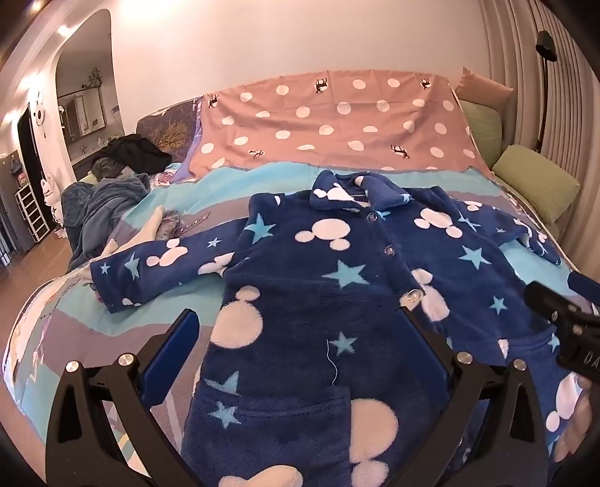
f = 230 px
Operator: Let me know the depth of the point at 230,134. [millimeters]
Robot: ~1020 millimeters
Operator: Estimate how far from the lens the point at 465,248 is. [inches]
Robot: ~11.3 inches
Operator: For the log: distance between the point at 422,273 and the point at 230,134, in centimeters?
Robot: ~107.9 centimeters
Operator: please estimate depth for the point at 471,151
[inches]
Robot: ~32.5 inches
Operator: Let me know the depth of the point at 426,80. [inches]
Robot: ~34.8 inches
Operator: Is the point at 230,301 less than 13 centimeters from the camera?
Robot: No
